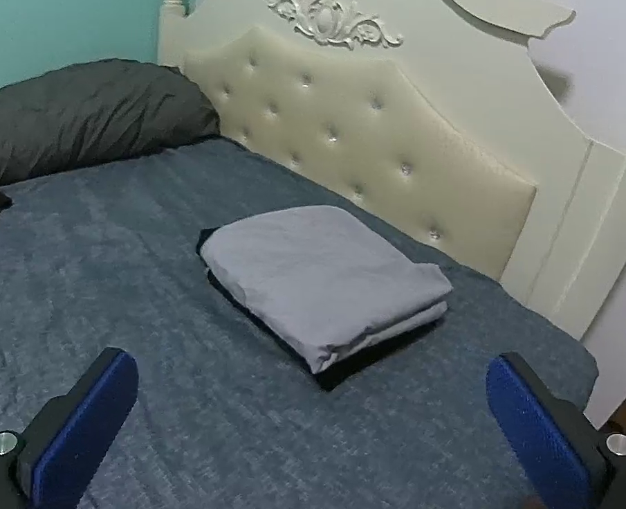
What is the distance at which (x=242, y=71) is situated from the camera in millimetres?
1025

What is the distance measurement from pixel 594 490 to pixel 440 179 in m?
0.77

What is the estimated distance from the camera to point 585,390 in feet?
1.82

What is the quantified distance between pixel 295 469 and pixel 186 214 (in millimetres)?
577

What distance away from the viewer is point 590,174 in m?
0.59

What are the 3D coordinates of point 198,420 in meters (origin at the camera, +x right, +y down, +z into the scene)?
(-0.139, 0.205, 0.487)

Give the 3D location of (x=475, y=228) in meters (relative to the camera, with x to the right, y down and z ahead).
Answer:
(0.309, -0.046, 0.773)

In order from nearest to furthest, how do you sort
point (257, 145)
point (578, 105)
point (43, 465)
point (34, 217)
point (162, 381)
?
point (43, 465) < point (162, 381) < point (578, 105) < point (34, 217) < point (257, 145)

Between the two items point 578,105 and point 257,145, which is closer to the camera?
point 578,105

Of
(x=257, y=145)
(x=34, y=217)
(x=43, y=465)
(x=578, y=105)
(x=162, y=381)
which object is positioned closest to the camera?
(x=43, y=465)

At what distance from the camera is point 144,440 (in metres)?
0.45

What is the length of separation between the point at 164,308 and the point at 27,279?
10.45 inches

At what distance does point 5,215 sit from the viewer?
74.4 centimetres

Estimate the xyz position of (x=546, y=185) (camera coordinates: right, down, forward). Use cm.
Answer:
(40.3, -11.2, 65.4)

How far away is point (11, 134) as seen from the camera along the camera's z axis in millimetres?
786

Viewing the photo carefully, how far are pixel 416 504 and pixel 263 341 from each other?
31.1 cm

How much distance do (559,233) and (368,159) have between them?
0.42 meters

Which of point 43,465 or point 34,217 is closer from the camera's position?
point 43,465

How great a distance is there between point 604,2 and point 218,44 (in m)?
0.95

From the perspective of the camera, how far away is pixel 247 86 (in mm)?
1032

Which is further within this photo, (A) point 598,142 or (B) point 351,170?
(B) point 351,170

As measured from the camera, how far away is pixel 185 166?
1019 mm

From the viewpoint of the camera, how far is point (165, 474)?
415 mm
